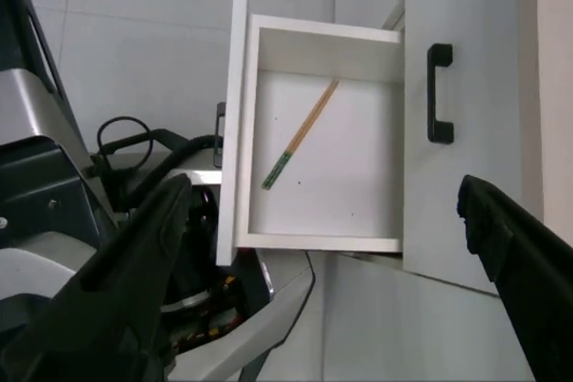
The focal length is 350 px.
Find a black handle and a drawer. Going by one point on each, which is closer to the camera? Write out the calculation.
Black handle: pixel (439, 54), depth ≈ 35.3 cm
Drawer: pixel (329, 208), depth ≈ 59.1 cm
Depths: 35.3 < 59.1
Closer: black handle
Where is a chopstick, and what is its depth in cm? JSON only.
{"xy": [302, 131], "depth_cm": 59.9}
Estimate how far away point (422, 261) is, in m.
0.404
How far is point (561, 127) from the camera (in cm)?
20.4
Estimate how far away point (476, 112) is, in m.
0.310
